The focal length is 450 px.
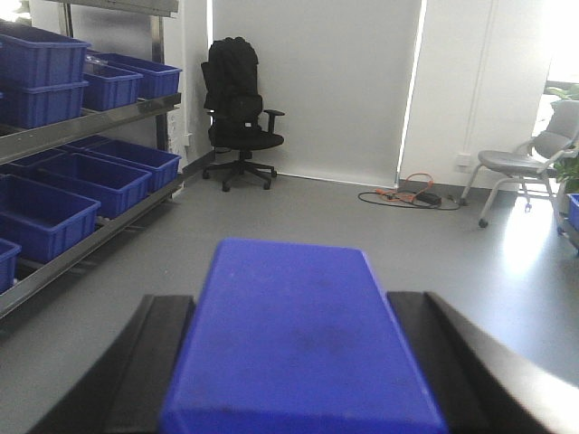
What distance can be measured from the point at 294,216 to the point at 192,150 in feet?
3.660

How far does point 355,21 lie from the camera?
3.314m

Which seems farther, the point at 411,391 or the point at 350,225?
the point at 350,225

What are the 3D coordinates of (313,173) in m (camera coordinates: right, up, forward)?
(0.206, 0.234, 3.727)

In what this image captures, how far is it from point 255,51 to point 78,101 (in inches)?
80.00

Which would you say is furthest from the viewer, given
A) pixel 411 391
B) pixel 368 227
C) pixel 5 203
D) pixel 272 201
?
pixel 272 201

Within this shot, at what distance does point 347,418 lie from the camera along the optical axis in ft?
0.220

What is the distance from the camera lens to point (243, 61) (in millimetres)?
3346

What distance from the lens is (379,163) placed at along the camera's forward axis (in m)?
3.561

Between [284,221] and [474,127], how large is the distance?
1.618 m

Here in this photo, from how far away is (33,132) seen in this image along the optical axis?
156.4 cm

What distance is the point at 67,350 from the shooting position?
1.614 m

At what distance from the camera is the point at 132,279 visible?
2.088 meters

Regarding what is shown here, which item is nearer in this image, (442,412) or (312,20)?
(442,412)

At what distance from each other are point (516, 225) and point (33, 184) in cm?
282.5

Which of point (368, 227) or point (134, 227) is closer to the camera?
point (134, 227)

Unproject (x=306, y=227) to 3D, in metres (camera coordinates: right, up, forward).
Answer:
(0.108, -0.166, 2.763)

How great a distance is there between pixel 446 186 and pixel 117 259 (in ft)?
7.966

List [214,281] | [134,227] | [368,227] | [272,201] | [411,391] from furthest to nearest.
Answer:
[272,201] → [368,227] → [134,227] → [214,281] → [411,391]

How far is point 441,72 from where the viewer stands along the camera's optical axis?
3.256m

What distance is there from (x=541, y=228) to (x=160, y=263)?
240.0cm

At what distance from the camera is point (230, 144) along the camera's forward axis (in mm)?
3283

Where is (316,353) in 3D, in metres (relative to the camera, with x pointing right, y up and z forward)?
(0.005, -0.028, 0.081)
